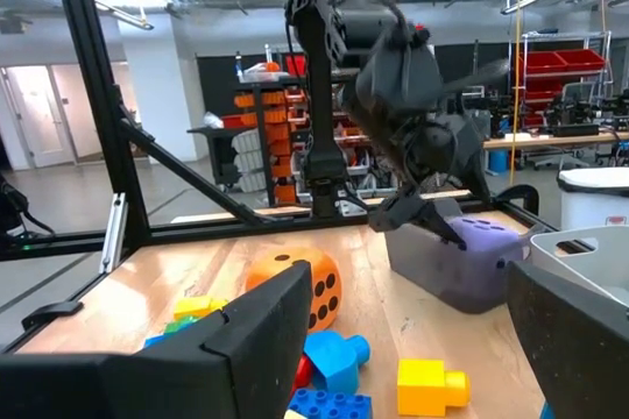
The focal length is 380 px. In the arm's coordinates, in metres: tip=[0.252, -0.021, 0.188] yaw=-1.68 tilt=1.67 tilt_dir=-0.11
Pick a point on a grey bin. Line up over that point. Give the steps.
Grey bin: at (445, 281)
Going straight down, the gripper lands: below the picture
Gap right in the picture ~ 0.067 m
Gap up in the picture ~ 0.317 m
Picture right, in the arm's axes = (cos(yaw), sin(yaw)) = (cos(-1.68), sin(-1.68)) = (-0.109, -0.994)
Picture up, in the arm's axes = (-sin(yaw), cos(yaw)) = (0.994, -0.109)
Move = gap right * picture right + gap up * picture up = 0.067 * (-0.109, -0.994) + 0.317 * (0.994, -0.109) = (0.308, -0.101) m
Goal = tip + move = (0.252, -0.021) + (0.308, -0.101) = (0.560, -0.122) m
Distance to move = sqrt(0.308**2 + (-0.101)**2) = 0.324 m
Lined up before the move (within 0.02 m)? 0.324 >= 0.02, so no
